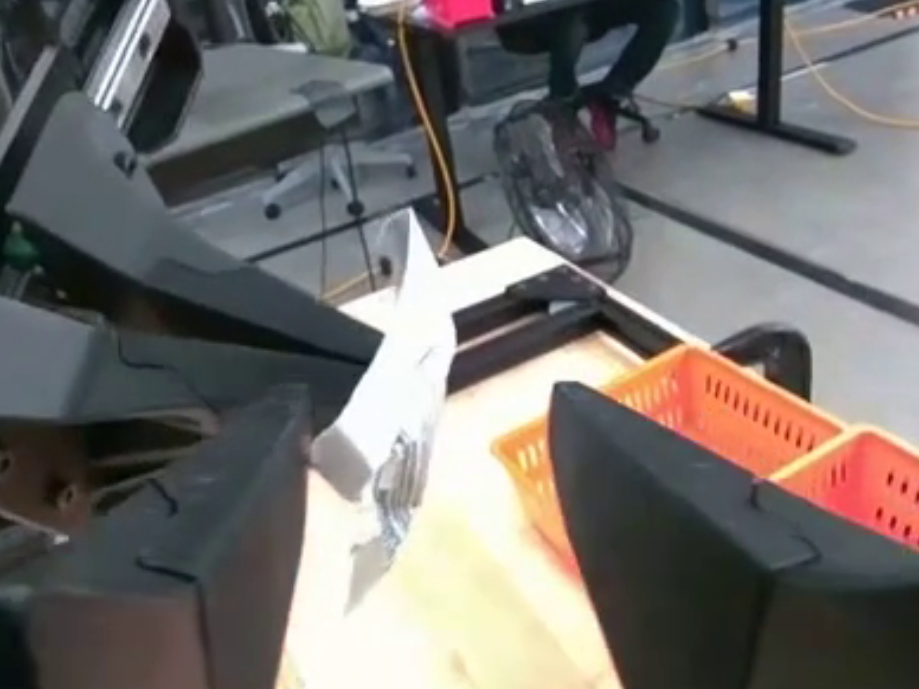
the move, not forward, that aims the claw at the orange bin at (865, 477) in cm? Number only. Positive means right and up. (24.0, -17.3)
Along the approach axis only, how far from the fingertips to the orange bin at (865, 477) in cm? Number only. 22.7
